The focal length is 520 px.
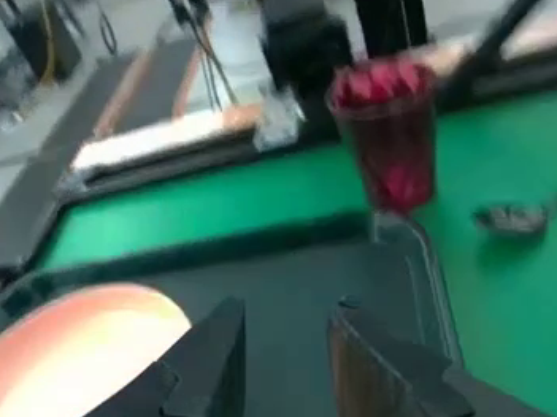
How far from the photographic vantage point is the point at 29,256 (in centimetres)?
58.0

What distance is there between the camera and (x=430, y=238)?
43.1 centimetres

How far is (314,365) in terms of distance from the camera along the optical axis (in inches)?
14.47

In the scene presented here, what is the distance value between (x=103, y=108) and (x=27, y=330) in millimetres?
2946

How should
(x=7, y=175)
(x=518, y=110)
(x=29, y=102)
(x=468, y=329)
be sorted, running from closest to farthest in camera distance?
(x=468, y=329) < (x=518, y=110) < (x=7, y=175) < (x=29, y=102)

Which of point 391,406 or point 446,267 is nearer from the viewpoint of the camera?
point 391,406

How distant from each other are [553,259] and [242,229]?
272 mm

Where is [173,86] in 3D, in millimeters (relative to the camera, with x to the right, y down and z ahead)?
(-619, -715, 3004)

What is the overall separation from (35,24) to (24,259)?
3824 millimetres

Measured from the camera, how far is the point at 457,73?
55.6 cm

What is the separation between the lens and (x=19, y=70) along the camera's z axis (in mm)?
4071

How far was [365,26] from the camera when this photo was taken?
0.912m

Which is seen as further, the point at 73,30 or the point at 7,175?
the point at 73,30

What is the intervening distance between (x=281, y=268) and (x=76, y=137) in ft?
9.296

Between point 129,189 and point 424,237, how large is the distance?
39.1cm

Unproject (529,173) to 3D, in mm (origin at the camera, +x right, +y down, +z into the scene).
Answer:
(213, -29, 456)

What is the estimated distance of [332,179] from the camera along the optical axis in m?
0.538

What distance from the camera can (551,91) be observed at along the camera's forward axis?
0.540 m

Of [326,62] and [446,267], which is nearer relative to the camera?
[446,267]

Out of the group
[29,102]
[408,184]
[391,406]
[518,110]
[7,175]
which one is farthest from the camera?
[29,102]

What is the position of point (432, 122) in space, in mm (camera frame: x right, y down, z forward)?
(124, -69, 430)

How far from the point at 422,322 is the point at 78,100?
11.545ft

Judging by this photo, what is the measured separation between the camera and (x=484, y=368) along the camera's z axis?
32.8 centimetres
